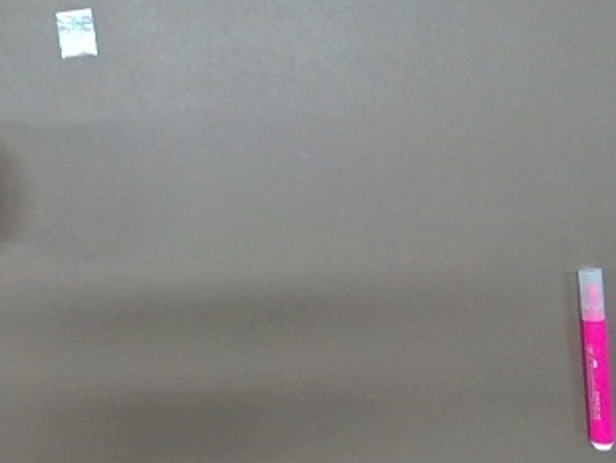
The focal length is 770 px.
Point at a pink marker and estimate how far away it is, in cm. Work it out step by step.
Position in the image: (599, 398)
Opposite edges: (589, 268), (604, 450)
Span in pixels = sqrt((604 - 589)**2 + (450 - 268)**2) = 183 px
Physical span ~ 13.3 cm
Distance = focal length * physical span / span in pixels = 770 * 13.3 / 183 = 56.0 cm
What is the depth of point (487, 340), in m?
0.545
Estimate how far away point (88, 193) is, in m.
0.530
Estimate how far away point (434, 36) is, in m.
0.511
